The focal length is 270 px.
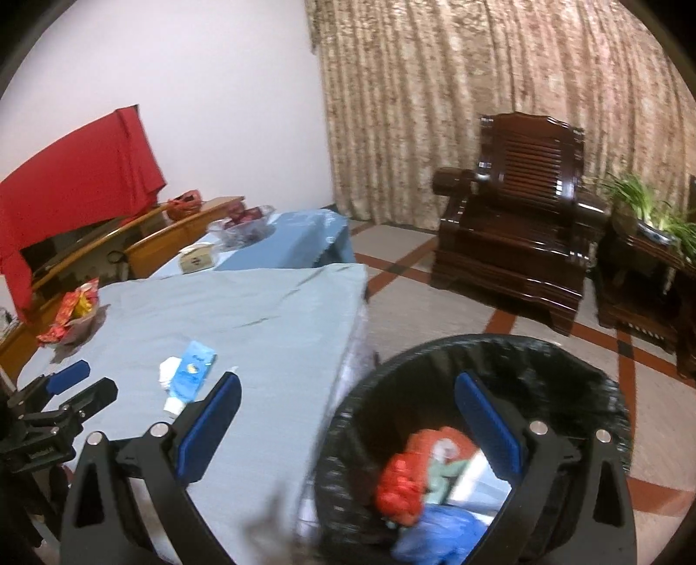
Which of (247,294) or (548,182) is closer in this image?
(247,294)

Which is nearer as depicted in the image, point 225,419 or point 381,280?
point 225,419

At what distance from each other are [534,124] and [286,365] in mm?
1814

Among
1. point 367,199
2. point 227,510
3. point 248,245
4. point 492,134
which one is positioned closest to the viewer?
point 227,510

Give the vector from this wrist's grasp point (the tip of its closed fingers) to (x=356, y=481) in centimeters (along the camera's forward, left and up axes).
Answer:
(7.6, -0.6, -13.5)

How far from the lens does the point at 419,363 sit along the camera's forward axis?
32.4 centimetres

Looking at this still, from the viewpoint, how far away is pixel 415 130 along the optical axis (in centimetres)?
179.4

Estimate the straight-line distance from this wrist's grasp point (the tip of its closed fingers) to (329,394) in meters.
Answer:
0.187

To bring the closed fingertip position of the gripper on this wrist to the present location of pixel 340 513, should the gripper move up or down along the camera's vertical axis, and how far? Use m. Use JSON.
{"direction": "down", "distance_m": 0.138}

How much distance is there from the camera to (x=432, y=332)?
1.117 metres

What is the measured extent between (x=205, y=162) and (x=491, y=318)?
6.832 ft

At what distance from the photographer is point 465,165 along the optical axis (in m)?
1.684

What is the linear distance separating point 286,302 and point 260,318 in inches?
2.44

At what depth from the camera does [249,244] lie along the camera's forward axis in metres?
0.871

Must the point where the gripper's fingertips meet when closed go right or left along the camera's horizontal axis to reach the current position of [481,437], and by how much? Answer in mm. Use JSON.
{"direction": "right", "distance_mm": 47}

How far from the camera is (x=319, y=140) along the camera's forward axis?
2.300 meters

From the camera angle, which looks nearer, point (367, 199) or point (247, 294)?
point (247, 294)

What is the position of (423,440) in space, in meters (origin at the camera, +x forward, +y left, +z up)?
(0.293, -0.094, -0.180)

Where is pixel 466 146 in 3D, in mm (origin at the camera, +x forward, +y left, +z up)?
(1585, -861, 1090)

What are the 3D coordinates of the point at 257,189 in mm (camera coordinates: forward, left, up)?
(2000, 750, 888)

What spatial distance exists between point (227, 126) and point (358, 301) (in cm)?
197.5

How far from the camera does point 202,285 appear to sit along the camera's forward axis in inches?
25.22

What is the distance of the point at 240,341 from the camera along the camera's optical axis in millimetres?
428

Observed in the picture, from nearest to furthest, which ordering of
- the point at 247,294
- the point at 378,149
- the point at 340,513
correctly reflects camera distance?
1. the point at 340,513
2. the point at 247,294
3. the point at 378,149

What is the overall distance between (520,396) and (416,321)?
90.2 cm

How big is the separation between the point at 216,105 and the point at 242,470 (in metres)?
2.216

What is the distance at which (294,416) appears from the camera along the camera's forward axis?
0.284m
